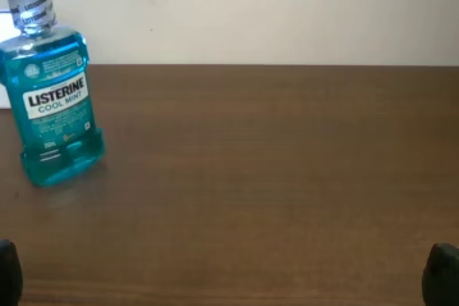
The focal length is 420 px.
lateral correction for the bottle ... left
fingertips to the bottle along approach axis (cm) ... 24.4
